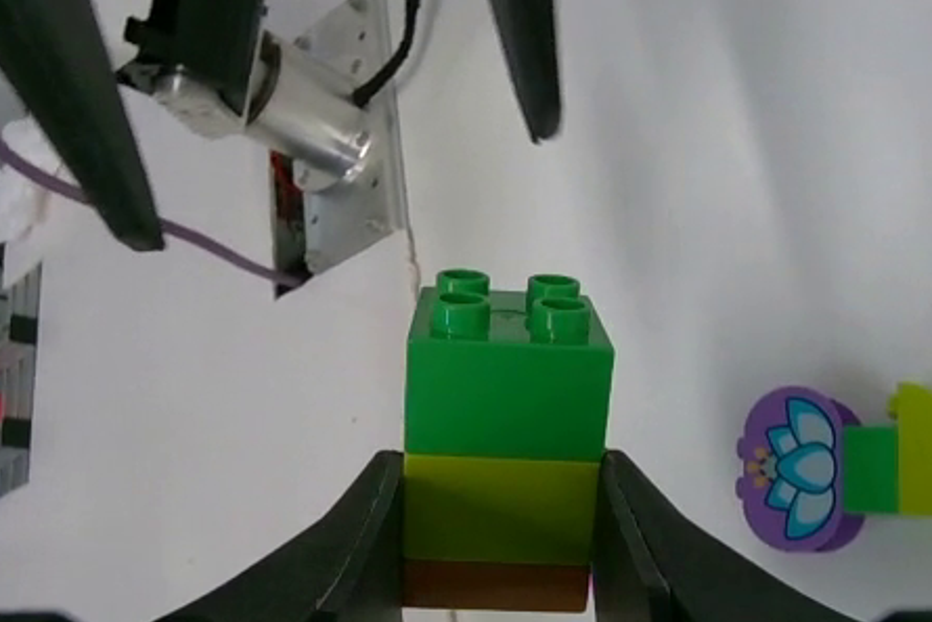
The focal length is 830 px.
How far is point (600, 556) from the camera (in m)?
0.129
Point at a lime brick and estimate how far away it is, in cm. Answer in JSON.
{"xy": [470, 509], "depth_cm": 13.2}
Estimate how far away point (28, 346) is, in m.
0.821
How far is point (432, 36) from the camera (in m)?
0.541
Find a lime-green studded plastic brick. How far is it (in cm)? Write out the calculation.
Position in the image: (507, 365)
Edges: (409, 360), (610, 370)
Apparent size = sqrt((610 - 409)^2 + (370 - 360)^2) = 201 px
Real size ≈ 3.0 cm
Depth = focal length * real size / apparent size = 830 * 3.0 / 201 = 12.4 cm
